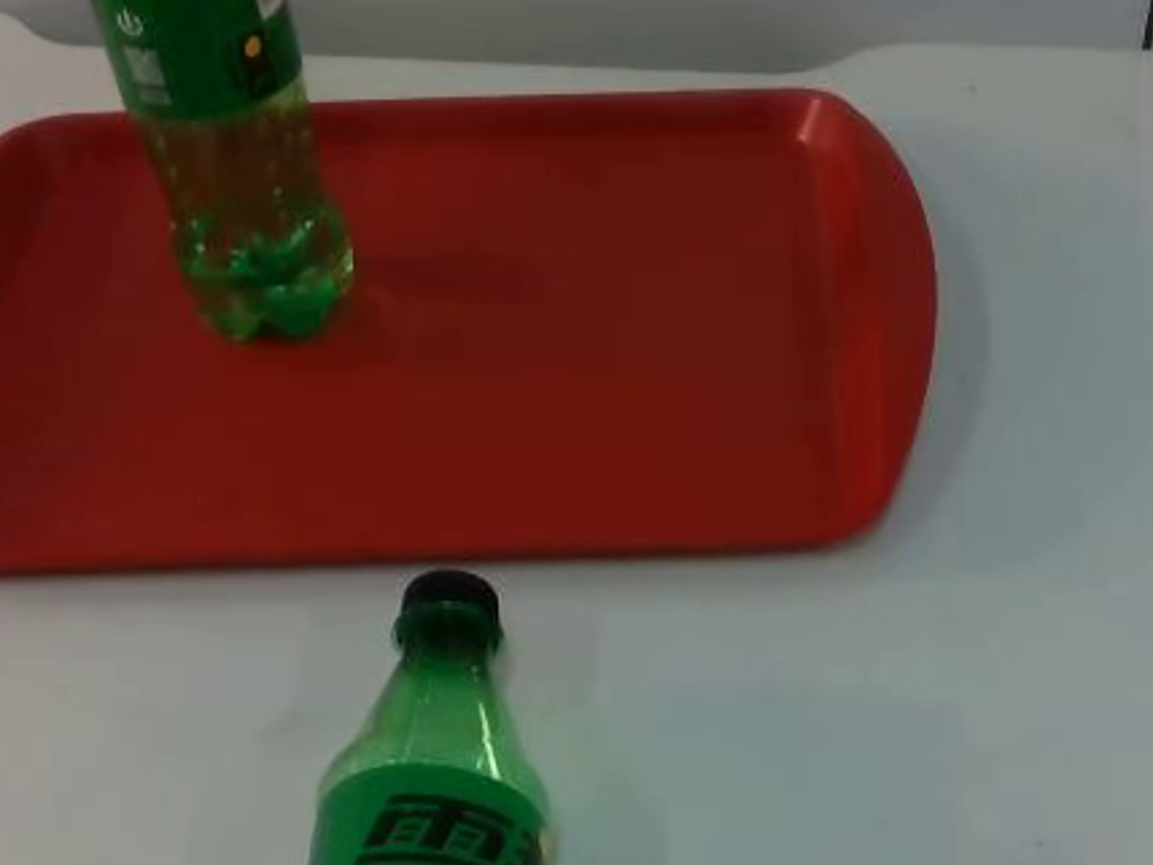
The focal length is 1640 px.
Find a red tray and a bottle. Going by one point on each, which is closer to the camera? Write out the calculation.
Red tray: pixel (634, 322), depth ≈ 61.3 cm
Bottle: pixel (203, 49), depth ≈ 52.1 cm
Comparison: 52.1 < 61.3
Closer: bottle
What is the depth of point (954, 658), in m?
0.502
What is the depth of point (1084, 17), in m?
0.717
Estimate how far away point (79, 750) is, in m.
0.495
